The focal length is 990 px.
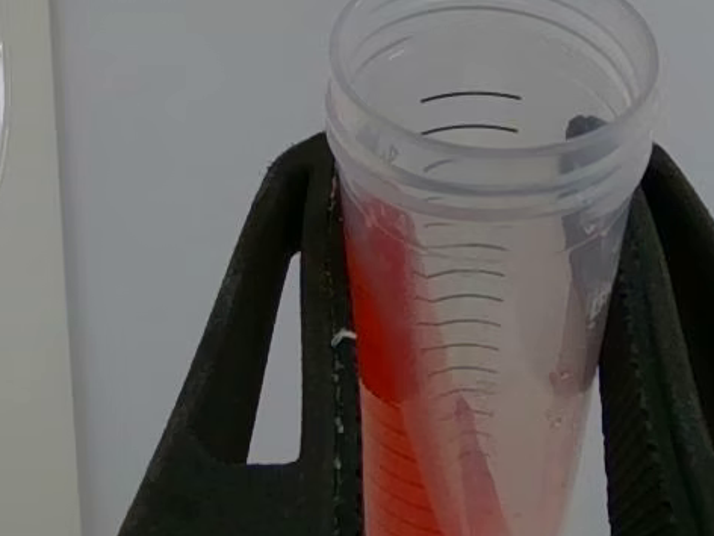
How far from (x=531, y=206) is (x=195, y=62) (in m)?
0.291

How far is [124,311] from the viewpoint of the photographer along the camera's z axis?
1.221 feet

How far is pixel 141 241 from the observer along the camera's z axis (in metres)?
0.372

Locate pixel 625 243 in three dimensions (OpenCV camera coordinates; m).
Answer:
(0.030, -0.003, 0.109)

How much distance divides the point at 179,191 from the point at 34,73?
2.70 inches

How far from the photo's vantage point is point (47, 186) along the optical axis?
0.363 meters

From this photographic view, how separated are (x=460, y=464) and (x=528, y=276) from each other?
0.029 meters

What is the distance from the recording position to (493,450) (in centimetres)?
11.9

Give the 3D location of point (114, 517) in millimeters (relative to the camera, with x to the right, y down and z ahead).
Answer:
(-89, 91, 370)

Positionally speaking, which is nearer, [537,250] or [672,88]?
[537,250]

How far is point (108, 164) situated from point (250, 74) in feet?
0.211

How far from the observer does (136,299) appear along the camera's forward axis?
37.1cm

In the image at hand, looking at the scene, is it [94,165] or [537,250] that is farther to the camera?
[94,165]

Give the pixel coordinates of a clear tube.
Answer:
(478, 312)

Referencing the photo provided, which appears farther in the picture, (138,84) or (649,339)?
(138,84)

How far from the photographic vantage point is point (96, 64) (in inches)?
14.86

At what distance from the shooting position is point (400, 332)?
0.365 ft

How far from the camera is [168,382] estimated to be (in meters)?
0.368
